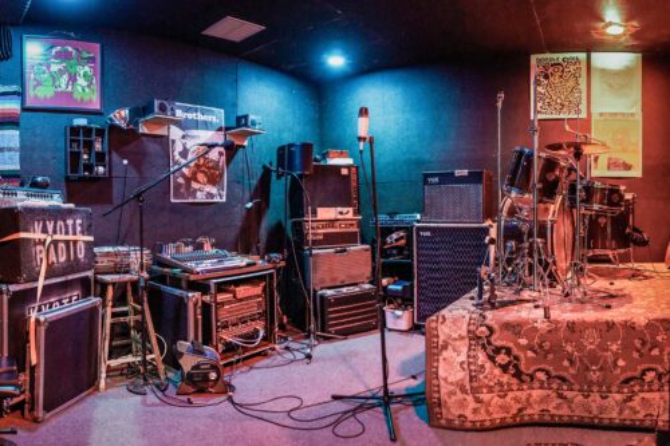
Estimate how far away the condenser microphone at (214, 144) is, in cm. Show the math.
Edges: (198, 144), (235, 144)
Real span across the view ~ 25.8 cm
Apparent span = 235 - 198 = 37 px
Focal length ~ 510 px
Depth = focal length * real span / apparent span = 510 * 25.8 / 37 = 355.6 cm
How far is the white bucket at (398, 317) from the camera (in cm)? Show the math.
Edges: (385, 318), (413, 318)
Real span across the view ~ 27.1 cm
Apparent span = 413 - 385 = 28 px
Depth = focal length * real span / apparent span = 510 * 27.1 / 28 = 493.6 cm
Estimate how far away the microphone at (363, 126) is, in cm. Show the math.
Edges: (362, 106), (362, 151)
Real span across the view ~ 24.6 cm
Apparent span = 151 - 106 = 45 px
Depth = focal length * real span / apparent span = 510 * 24.6 / 45 = 278.8 cm
